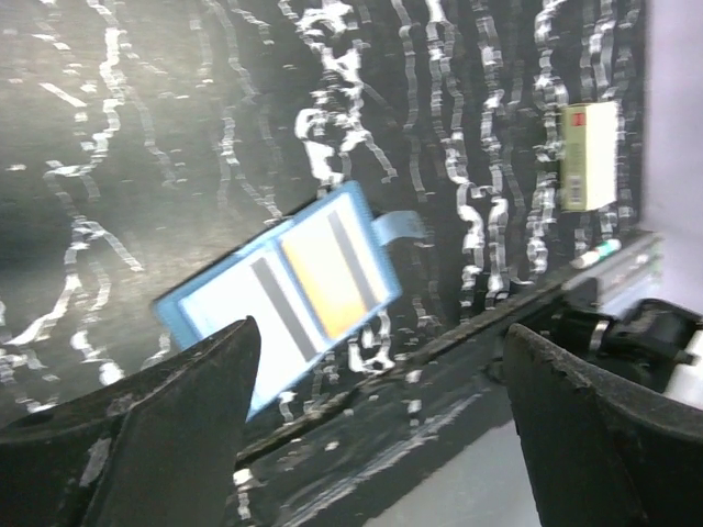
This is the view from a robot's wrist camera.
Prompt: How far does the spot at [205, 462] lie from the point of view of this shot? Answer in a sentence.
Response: The spot at [205, 462] has a depth from the camera of 10.6 cm.

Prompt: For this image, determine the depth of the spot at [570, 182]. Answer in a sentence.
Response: The spot at [570, 182] is at a depth of 51.0 cm.

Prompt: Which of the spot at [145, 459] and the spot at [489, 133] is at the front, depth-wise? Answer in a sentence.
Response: Between the spot at [145, 459] and the spot at [489, 133], the one more in the foreground is the spot at [145, 459].

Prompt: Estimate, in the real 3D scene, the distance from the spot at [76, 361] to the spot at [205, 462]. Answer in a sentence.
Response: Measured in 3D, the distance from the spot at [76, 361] to the spot at [205, 462] is 19.6 cm.

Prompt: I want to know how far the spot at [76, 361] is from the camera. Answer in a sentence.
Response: The range from the camera to the spot at [76, 361] is 26.4 cm.

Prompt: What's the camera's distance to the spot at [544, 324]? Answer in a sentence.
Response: The spot at [544, 324] appears at a camera distance of 52.1 cm.

